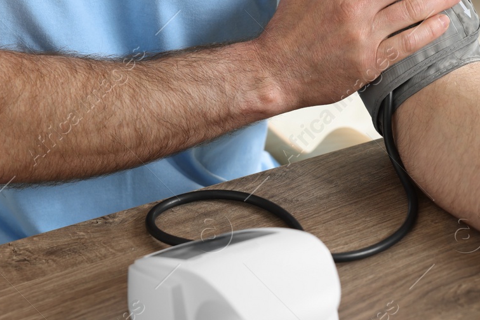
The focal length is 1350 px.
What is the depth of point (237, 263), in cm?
78.7
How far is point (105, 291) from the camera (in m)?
0.861
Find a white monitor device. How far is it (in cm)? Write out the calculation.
Position in the image: (237, 305)
Edge pixels: (135, 319), (341, 293)
Size in pixels = √((341 − 135)² + (319 − 293)²) = 208 px
Actual size ≈ 12.0 cm
Distance from the camera = focal length × actual size / size in pixels = 1350 × 12.0 / 208 = 77.9 cm
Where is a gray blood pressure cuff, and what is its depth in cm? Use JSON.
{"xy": [440, 47], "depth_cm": 102.4}
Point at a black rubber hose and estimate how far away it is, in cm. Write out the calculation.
Position in the image: (289, 215)
Edge pixels: (145, 221), (414, 189)
Size in pixels = √((414 − 145)² + (221 − 189)²) = 271 px
Actual size ≈ 18.6 cm
Distance from the camera = focal length × actual size / size in pixels = 1350 × 18.6 / 271 = 92.7 cm
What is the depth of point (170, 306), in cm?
78.9
